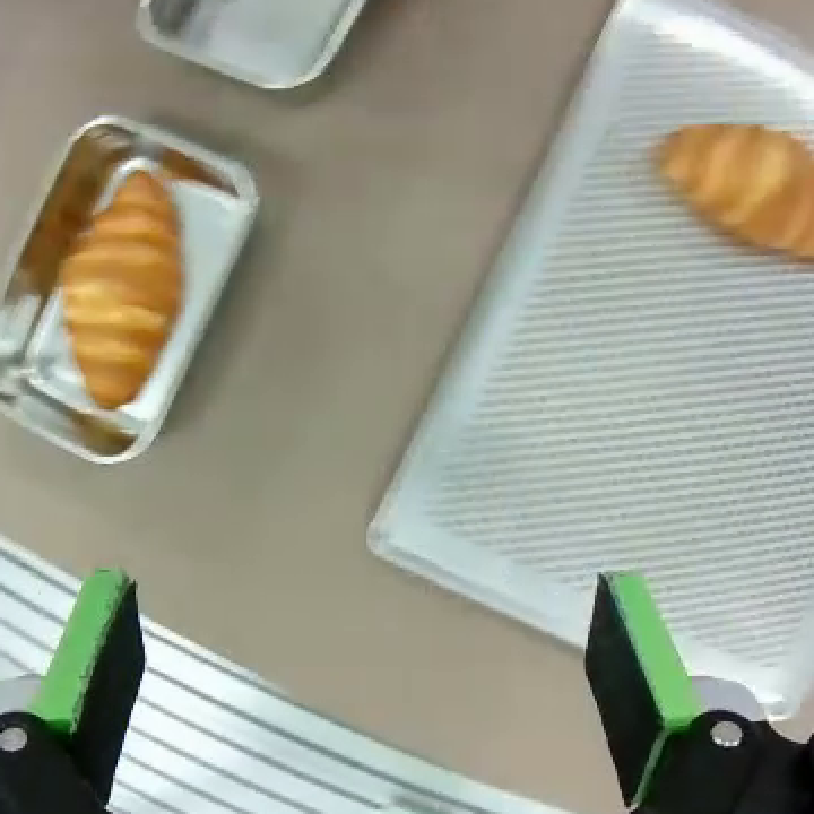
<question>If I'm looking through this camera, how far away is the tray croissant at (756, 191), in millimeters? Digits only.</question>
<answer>432</answer>
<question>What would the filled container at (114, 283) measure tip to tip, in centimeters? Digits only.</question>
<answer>19.1</answer>
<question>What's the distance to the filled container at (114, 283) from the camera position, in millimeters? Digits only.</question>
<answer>468</answer>
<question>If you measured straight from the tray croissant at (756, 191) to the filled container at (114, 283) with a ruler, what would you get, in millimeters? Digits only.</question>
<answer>382</answer>
